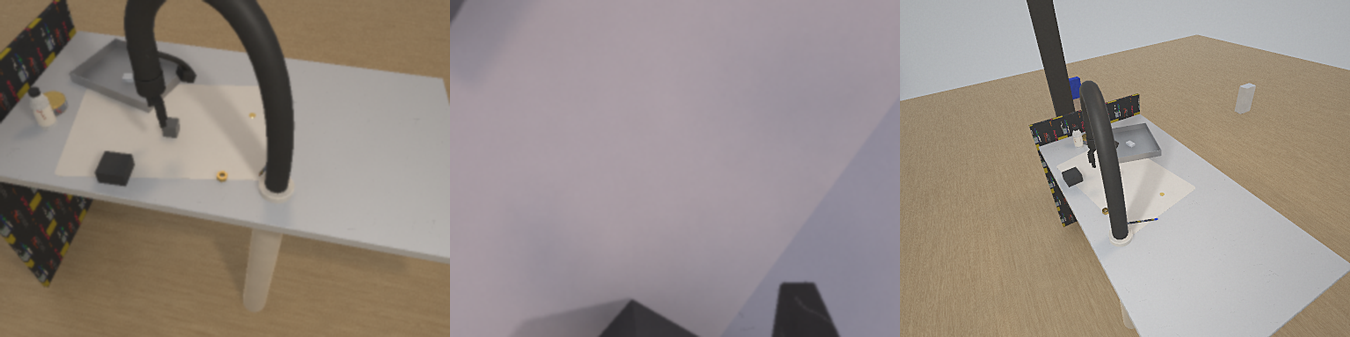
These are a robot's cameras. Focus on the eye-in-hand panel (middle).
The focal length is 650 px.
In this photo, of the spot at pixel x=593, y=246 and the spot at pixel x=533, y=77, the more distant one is the spot at pixel x=593, y=246.
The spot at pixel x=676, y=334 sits 262 mm from the camera.
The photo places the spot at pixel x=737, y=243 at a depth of 256 mm.
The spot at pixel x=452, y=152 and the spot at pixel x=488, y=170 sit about 14 mm from each other.
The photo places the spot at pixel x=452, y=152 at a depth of 223 mm.
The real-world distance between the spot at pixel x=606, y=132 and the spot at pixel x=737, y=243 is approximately 69 mm.
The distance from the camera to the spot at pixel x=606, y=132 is 228 mm.
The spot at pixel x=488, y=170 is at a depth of 228 mm.
